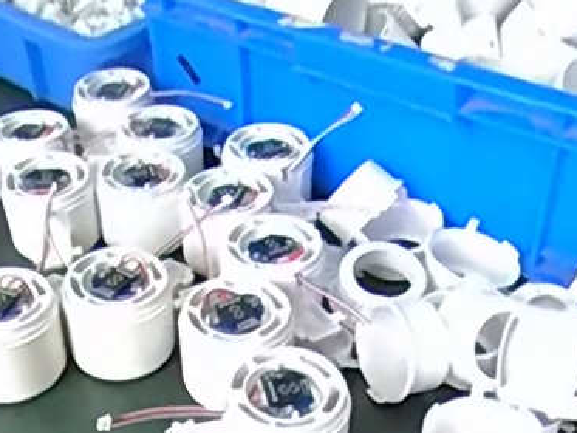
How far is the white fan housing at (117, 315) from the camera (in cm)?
49.0
